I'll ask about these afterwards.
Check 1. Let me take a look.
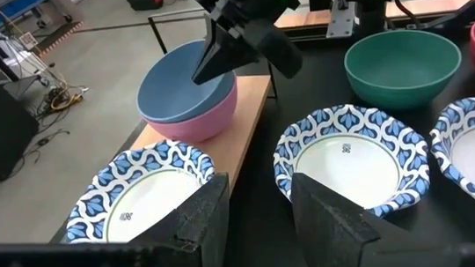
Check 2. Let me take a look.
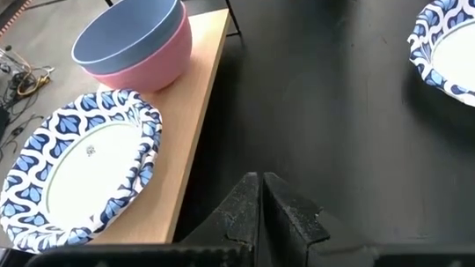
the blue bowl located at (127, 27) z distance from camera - 0.40 m.
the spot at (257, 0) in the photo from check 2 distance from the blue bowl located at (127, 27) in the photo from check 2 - 0.24 m.
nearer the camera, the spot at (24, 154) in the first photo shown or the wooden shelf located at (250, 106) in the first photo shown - The wooden shelf located at (250, 106) in the first photo shown.
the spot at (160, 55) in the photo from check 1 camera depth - 2.85 m.
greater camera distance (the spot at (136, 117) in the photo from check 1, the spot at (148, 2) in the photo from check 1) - The spot at (148, 2) in the photo from check 1.
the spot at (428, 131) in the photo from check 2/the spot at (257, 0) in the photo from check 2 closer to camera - The spot at (428, 131) in the photo from check 2.
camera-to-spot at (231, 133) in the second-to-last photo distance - 0.43 m.
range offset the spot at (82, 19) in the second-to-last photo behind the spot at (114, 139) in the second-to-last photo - 2.30 m.
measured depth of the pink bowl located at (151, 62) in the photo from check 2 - 0.32 m.
